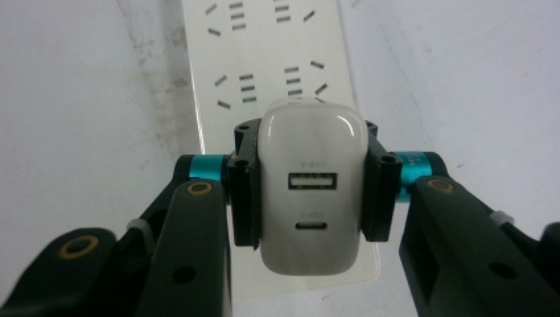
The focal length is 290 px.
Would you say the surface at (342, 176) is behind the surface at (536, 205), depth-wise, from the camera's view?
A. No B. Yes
A
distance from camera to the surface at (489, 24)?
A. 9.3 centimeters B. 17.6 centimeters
B
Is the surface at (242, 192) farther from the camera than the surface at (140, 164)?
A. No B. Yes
A
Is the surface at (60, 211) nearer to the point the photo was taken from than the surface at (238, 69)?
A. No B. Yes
A
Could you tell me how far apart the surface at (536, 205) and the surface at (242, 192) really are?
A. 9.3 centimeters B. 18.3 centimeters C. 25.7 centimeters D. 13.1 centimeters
B
